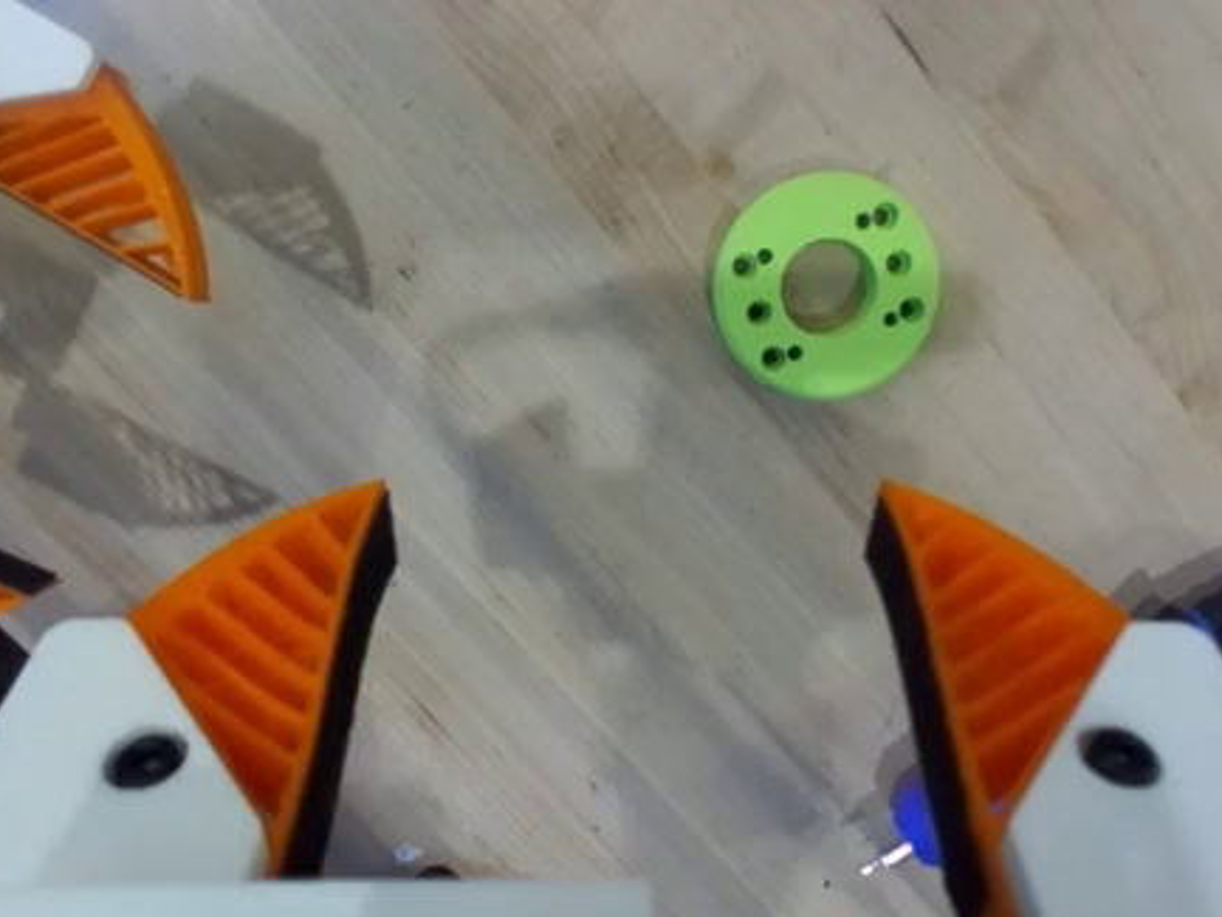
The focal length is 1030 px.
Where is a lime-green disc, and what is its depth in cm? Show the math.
Location: (825, 283)
Endpoints: (745, 366), (904, 207)
Span in the image = sqrt((904 - 745)**2 + (366 - 207)**2) = 225 px
Actual span ~ 8.9 cm
Distance from the camera = focal length * actual span / span in the image = 1030 * 8.9 / 225 = 40.7 cm
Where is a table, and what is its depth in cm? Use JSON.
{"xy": [625, 678], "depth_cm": 46.7}
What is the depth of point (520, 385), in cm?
44.2
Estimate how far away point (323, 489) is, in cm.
45.0
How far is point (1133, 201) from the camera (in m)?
0.429
